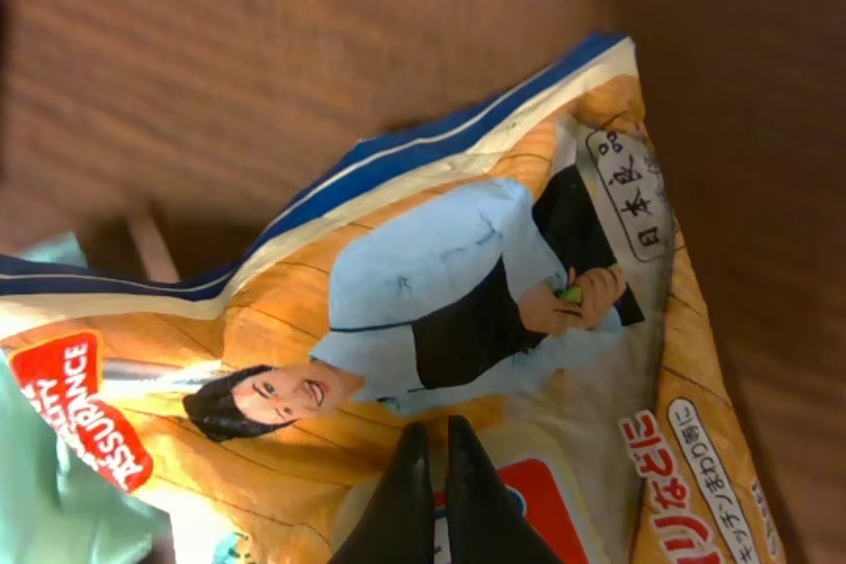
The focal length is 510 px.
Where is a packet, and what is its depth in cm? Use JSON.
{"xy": [462, 282], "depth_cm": 8.8}
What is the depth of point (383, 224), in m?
0.088
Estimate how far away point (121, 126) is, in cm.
11.9
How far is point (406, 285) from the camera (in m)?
0.087
